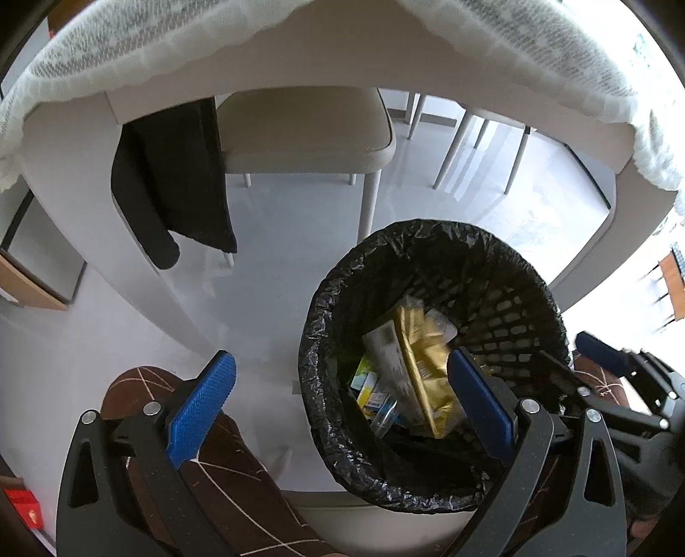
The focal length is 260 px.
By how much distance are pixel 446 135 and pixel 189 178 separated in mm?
1354

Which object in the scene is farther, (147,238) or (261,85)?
(147,238)

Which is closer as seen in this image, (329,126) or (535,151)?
(329,126)

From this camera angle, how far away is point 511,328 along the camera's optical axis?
0.926ft

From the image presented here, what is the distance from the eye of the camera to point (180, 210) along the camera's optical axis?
0.485 meters

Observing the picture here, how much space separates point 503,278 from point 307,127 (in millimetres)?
422

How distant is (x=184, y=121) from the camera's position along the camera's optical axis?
30.8cm

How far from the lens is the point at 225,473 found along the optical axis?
6.23 inches

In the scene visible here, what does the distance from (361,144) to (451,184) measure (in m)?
0.796

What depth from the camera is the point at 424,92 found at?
0.145 metres

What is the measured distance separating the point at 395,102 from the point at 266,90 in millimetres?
995

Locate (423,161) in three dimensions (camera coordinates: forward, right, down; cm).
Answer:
(109.7, 38.9, -55.9)

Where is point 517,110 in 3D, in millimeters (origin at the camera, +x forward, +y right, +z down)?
(143, 144, -138)

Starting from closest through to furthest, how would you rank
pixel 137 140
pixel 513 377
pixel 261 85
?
pixel 261 85, pixel 513 377, pixel 137 140

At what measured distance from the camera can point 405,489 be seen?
15.4 centimetres

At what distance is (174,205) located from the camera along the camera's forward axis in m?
0.471

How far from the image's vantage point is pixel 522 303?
259 mm

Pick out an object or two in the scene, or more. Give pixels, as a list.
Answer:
- counter leg (107, 257)
